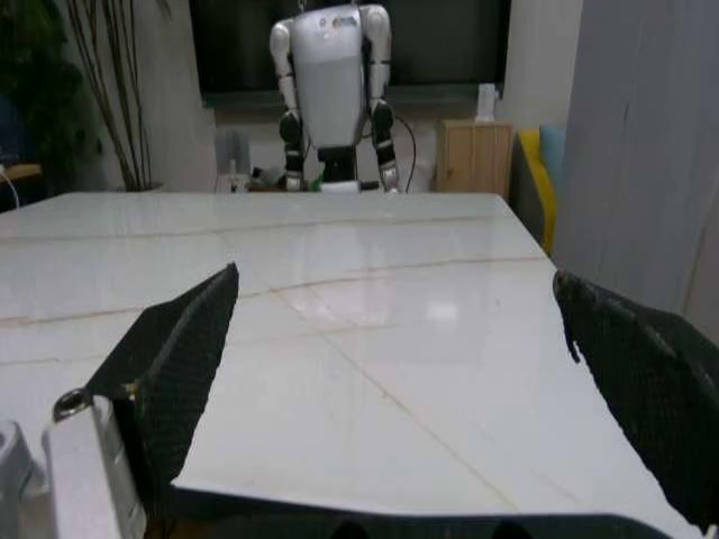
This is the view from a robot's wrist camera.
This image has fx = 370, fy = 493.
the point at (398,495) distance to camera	254 mm
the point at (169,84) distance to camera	2504 mm
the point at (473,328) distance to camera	421 mm
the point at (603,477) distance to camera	260 mm
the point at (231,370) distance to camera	370 mm
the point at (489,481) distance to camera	261 mm
